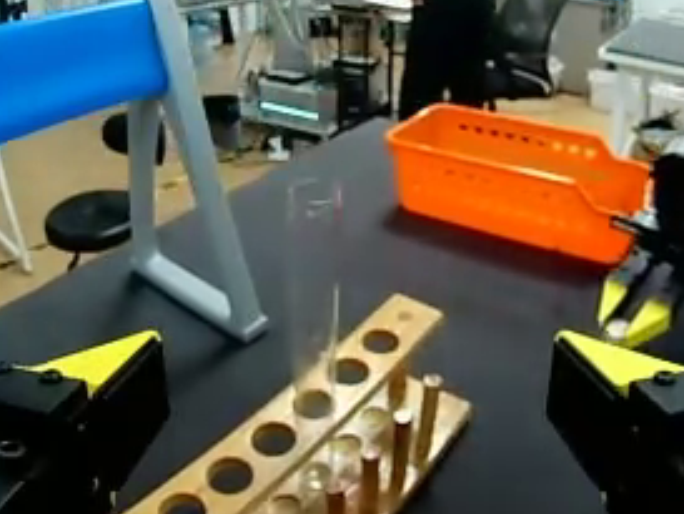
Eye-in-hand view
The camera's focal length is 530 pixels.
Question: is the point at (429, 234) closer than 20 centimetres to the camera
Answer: No.

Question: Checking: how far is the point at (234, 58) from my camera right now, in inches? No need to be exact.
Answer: 180 inches.

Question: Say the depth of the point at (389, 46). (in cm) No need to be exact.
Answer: 292 centimetres.

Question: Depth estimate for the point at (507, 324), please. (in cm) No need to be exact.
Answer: 44 centimetres.

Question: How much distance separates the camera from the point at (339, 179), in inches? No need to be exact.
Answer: 27 inches.

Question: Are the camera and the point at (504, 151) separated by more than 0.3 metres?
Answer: Yes.

